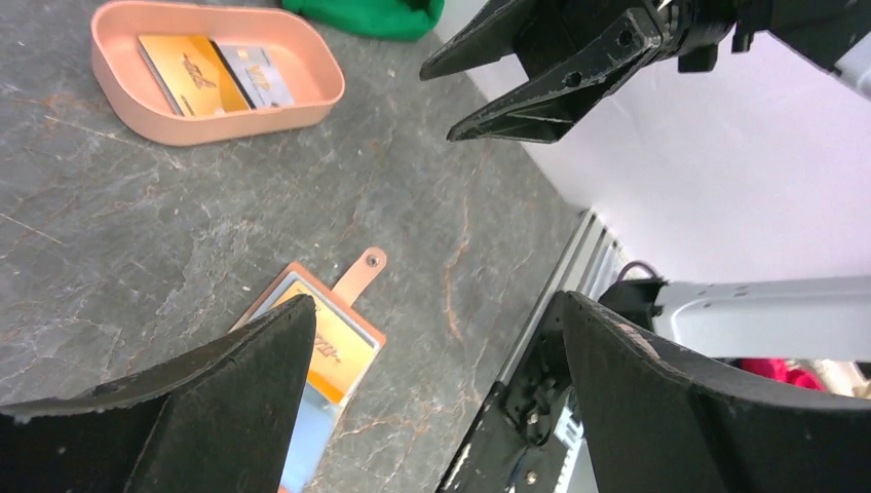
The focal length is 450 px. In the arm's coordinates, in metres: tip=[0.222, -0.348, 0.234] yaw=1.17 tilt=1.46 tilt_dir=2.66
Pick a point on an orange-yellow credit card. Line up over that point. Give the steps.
Orange-yellow credit card: pixel (186, 62)
Going straight down, the gripper lands at: (245, 412)
Offset right in the picture ≈ -0.110 m
Offset up in the picture ≈ 0.254 m
Picture right, in the arm's axes = (cos(yaw), sin(yaw)) = (cos(1.17), sin(1.17)) = (0.390, 0.921)
Picture up, in the arm's axes = (-sin(yaw), cos(yaw)) = (-0.921, 0.390)
Move = offset right × picture right + offset up × picture up = -0.110 × (0.390, 0.921) + 0.254 × (-0.921, 0.390) = (-0.277, -0.002) m
New position = tip + move = (0.222, -0.348) + (-0.277, -0.002) = (-0.055, -0.350) m
Distance to move = √((-0.277)² + (-0.002)²) = 0.277 m
Lined up before the move (within 0.02 m)? 0.277 ≥ 0.02, so no
